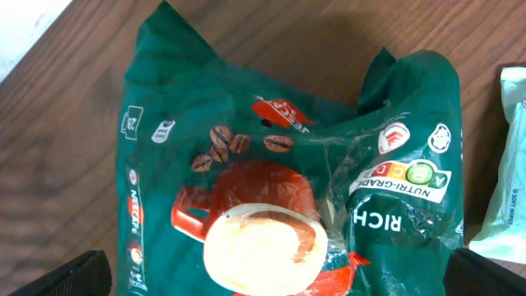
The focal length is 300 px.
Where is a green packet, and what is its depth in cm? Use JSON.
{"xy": [290, 191], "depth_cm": 12.2}
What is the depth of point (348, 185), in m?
0.13
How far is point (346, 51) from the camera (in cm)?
22.0
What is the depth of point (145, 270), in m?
0.15
